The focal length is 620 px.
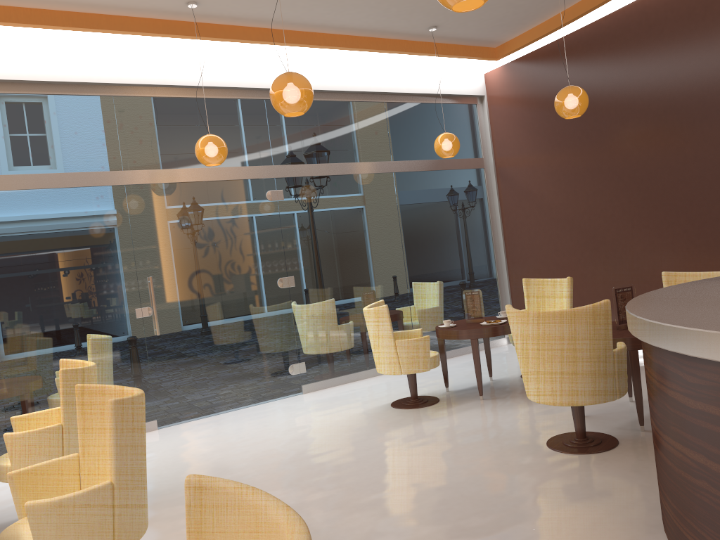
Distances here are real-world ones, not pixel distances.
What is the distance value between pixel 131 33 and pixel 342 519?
15.8 feet

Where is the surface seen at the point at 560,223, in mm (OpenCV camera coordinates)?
(2529, -589, 7855)

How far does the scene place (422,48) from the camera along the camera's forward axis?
7.62 metres

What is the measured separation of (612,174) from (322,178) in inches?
132

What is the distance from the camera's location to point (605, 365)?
13.1 feet

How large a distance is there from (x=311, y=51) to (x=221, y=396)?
399cm

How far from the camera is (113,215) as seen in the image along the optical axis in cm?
621

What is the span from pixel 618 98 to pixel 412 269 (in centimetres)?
311

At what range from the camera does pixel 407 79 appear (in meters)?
8.02

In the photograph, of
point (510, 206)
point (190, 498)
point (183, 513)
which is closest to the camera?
point (190, 498)

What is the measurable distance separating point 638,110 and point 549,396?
403 centimetres

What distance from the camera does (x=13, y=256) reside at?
18.9ft

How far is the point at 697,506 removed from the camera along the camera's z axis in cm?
232

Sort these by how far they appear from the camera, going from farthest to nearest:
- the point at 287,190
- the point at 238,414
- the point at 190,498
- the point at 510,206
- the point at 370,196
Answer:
1. the point at 510,206
2. the point at 370,196
3. the point at 287,190
4. the point at 238,414
5. the point at 190,498

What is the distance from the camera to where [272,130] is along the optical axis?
7130mm

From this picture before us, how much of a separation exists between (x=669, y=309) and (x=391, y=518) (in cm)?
188

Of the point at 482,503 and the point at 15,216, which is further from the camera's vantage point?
the point at 15,216

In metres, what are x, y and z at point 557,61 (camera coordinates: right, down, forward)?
(2.40, -2.54, 7.60)

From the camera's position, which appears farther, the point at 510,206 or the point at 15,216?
the point at 510,206

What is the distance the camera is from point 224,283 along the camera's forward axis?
22.2 feet

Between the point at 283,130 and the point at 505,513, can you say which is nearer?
the point at 505,513

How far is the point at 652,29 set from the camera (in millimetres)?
6432

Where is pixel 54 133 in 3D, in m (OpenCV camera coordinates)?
(-2.93, -1.30, 5.98)
